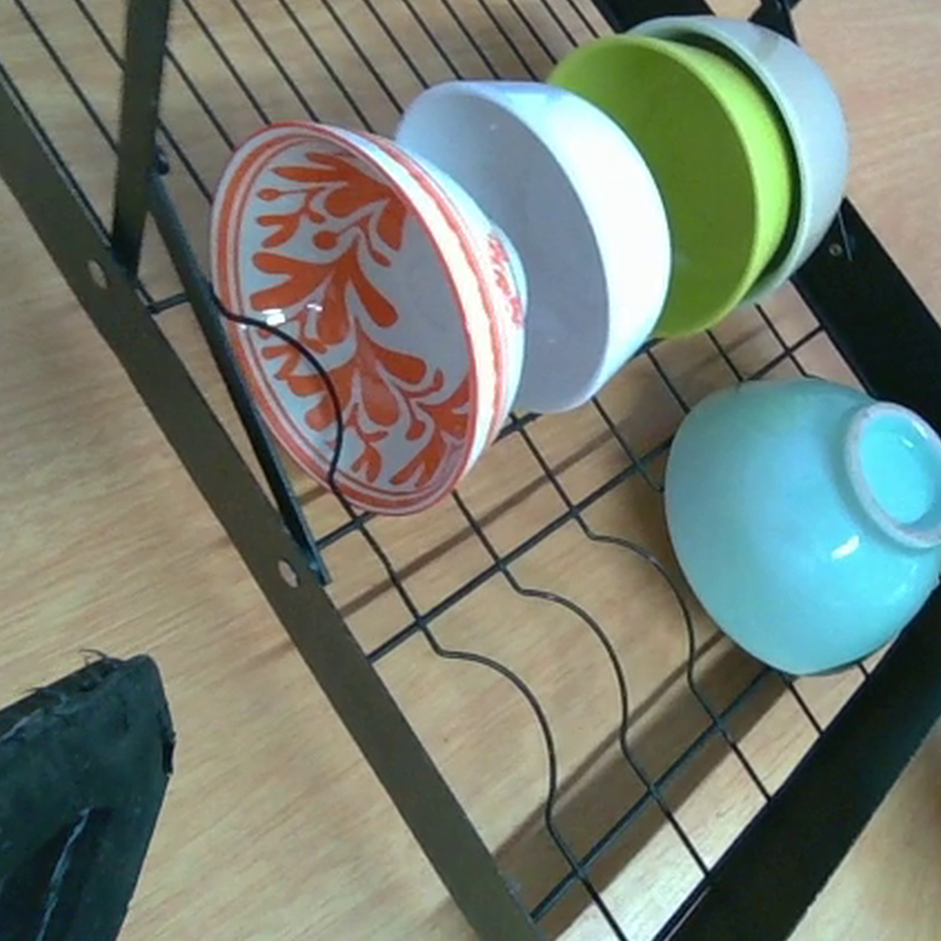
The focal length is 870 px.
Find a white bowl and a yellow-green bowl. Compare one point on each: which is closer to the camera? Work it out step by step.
White bowl: at (546, 165), depth ≈ 24.8 cm
Yellow-green bowl: at (710, 134), depth ≈ 29.2 cm
Comparison: 24.8 < 29.2
Closer: white bowl
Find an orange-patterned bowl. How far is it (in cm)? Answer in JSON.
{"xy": [348, 245], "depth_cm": 28.8}
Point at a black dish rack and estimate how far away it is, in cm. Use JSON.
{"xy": [250, 12], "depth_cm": 35.5}
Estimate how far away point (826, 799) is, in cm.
30.1
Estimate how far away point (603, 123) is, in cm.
26.3
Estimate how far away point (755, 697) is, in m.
0.345
